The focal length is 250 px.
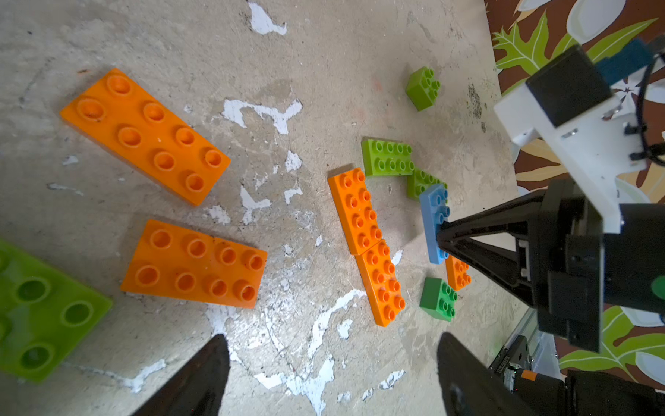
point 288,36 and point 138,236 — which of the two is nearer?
point 138,236

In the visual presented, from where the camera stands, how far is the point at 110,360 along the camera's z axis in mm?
114

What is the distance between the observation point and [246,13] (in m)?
0.175

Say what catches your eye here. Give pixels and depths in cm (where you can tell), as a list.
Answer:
- small lime square (422, 88): 28.0 cm
- lime brick (31, 307)
- blue brick (435, 219): 22.5 cm

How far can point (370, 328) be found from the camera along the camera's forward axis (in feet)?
0.713

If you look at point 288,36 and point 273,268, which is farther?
point 288,36

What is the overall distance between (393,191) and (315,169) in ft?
0.321

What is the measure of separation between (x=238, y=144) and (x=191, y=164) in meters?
0.036

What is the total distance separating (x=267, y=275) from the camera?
0.164 meters

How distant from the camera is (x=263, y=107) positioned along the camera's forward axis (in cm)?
17.5

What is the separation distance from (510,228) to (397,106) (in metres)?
0.170

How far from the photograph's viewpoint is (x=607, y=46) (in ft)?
1.478

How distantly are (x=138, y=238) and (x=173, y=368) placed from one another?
6.4 centimetres

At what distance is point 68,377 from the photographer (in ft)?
0.347

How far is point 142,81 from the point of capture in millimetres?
133

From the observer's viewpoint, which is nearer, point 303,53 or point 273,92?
point 273,92

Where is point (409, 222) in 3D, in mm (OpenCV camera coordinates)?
(84, 15, 269)

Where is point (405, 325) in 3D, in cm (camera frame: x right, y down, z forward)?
(7.2, 10.8, 24.7)
